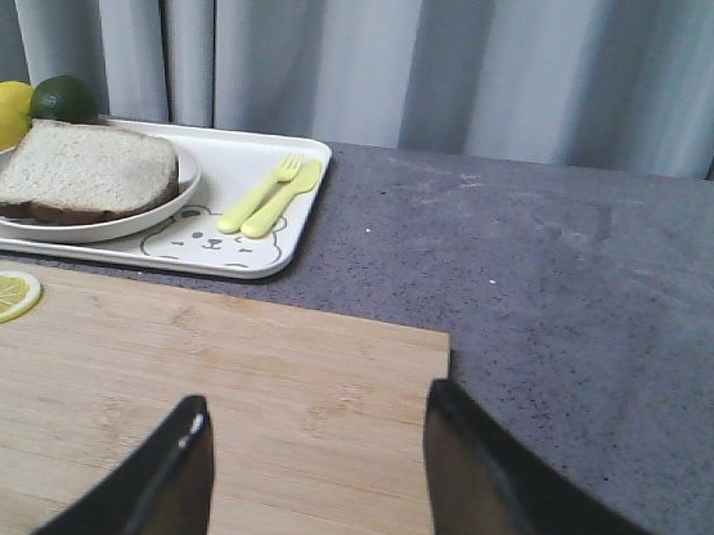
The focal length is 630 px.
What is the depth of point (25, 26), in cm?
74.0
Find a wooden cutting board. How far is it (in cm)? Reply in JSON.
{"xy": [25, 408], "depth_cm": 34.6}
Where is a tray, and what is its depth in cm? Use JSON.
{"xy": [236, 160], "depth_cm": 66.0}
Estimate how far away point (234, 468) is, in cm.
31.4
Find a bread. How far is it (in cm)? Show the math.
Position in the image: (73, 174)
Edge pixels: (4, 167), (178, 184)
Size in pixels = √((178 − 4)² + (184 − 167)²) = 175 px
Actual size ≈ 13.9 cm
Depth = focal length × actual size ÷ size in pixels = 630 × 13.9 ÷ 175 = 50.0 cm
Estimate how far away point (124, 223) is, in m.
0.491
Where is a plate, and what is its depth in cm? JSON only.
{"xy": [16, 228], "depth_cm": 48.2}
